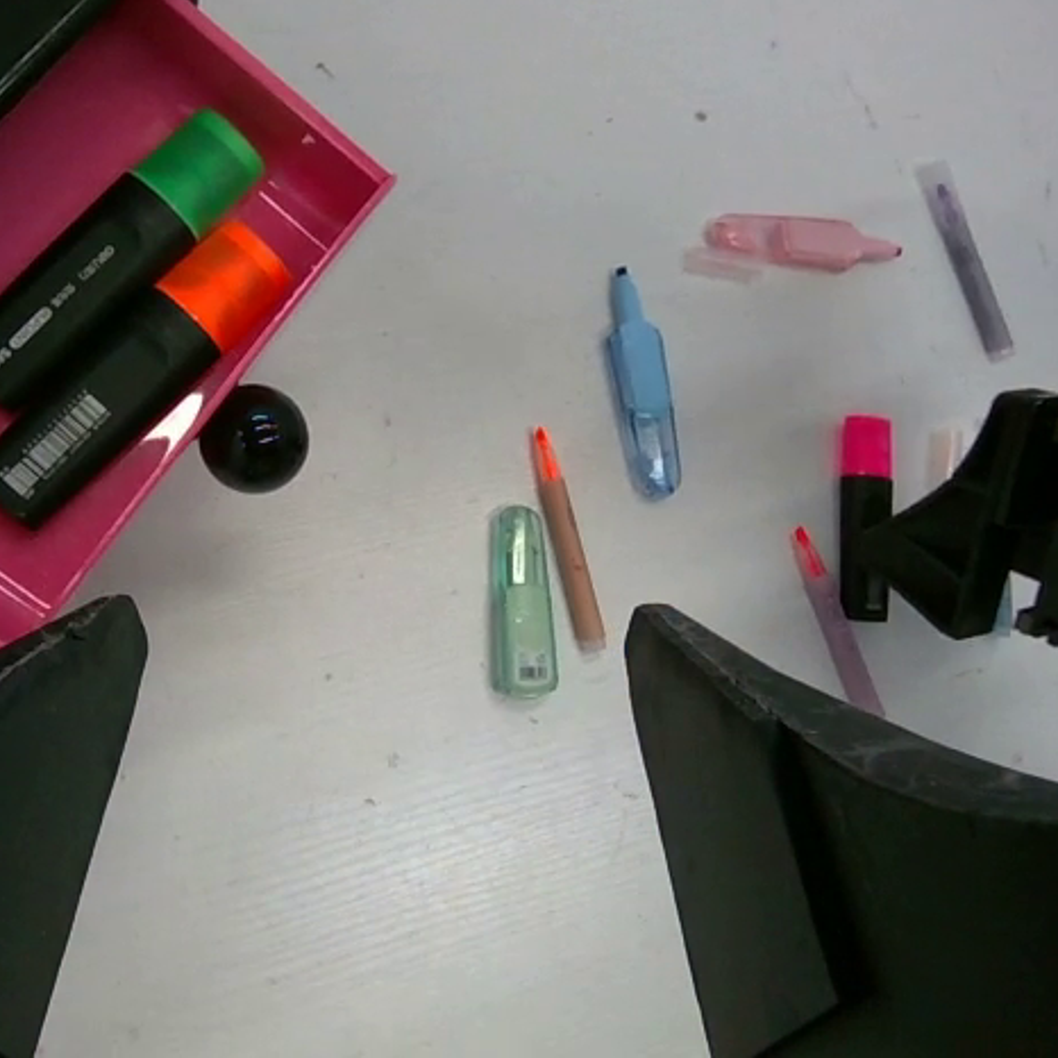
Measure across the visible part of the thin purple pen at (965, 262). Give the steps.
Actual size ≈ 12.0 cm
Edge pixels: (928, 163), (1001, 357)
Size in the image = √((1001 - 928)² + (357 - 163)²) = 207 px
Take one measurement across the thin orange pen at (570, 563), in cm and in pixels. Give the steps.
Actual size ≈ 10.8 cm
Edge pixels: (535, 427), (594, 651)
Size in the image = √((594 - 535)² + (651 - 427)²) = 232 px
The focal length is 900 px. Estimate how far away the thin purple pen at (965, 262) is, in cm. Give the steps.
Depth = focal length × actual size / size in the image = 900 × 12.0 / 207 = 52.2 cm
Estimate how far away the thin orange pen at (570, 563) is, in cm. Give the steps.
Depth = focal length × actual size / size in the image = 900 × 10.8 / 232 = 41.9 cm
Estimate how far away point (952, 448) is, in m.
0.48
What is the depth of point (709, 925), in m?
0.11
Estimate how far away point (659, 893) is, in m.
0.40
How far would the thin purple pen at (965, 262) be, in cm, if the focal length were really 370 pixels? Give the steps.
Depth = focal length × actual size / size in the image = 370 × 12.0 / 207 = 21.4 cm
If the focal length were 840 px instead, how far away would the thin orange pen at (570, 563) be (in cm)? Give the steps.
Depth = focal length × actual size / size in the image = 840 × 10.8 / 232 = 39.1 cm
